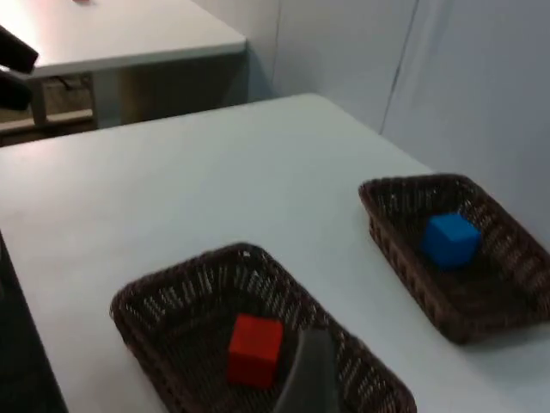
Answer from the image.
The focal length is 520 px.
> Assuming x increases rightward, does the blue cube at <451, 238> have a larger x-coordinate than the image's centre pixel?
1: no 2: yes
2: yes
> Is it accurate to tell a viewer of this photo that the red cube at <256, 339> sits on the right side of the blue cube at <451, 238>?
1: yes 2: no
2: no
